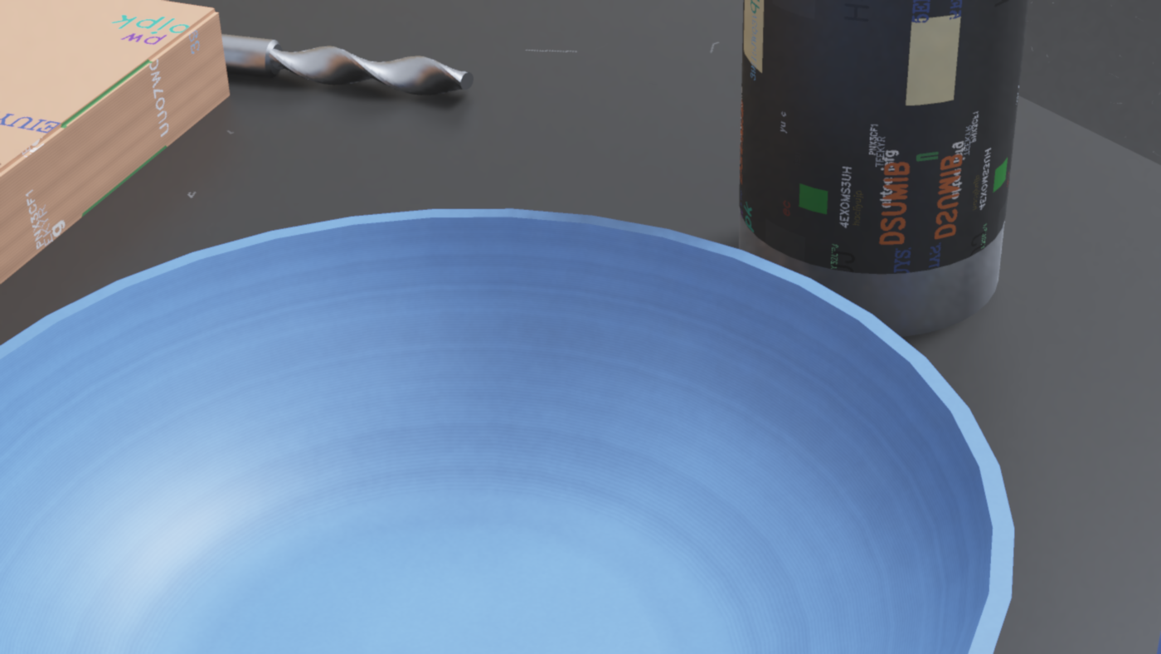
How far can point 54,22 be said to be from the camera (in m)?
0.47

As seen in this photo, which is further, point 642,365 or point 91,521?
point 642,365

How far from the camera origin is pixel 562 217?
0.35 metres

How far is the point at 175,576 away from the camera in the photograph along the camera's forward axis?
12.70 inches

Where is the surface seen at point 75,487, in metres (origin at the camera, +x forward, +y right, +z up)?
(0.323, -0.084, -0.027)

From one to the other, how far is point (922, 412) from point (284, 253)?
119 millimetres

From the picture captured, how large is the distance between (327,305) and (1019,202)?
166mm

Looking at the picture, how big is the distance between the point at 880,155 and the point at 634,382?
0.07 metres

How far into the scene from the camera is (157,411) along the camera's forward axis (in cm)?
33.7

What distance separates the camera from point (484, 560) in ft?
1.07

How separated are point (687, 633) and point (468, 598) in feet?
0.12

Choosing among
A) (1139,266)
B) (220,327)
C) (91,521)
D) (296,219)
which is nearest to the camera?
(91,521)

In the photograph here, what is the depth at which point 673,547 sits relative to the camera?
328mm

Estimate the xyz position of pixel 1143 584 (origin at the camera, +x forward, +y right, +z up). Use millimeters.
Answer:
(324, 94, -43)

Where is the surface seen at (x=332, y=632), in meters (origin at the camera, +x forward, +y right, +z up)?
(0.314, -0.040, -0.049)

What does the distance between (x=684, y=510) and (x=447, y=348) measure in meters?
0.06

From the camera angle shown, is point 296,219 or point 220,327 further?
point 296,219

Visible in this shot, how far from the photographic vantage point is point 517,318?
0.35 meters

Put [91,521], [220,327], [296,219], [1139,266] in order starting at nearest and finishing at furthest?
[91,521] < [220,327] < [1139,266] < [296,219]

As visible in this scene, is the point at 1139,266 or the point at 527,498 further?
the point at 1139,266

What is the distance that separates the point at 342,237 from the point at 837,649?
4.73 inches

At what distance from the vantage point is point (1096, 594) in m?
0.32

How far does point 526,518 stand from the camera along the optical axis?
1.104ft
